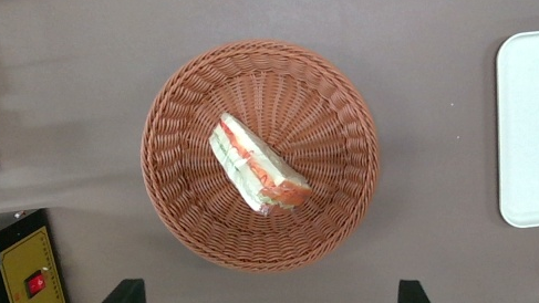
up/down move to align with the basket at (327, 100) (tool frame): Up by 50 millimeters.
the sandwich left/right from fingers: Left by 44 millimeters.
sideways alignment to the basket: Right by 40 millimeters.
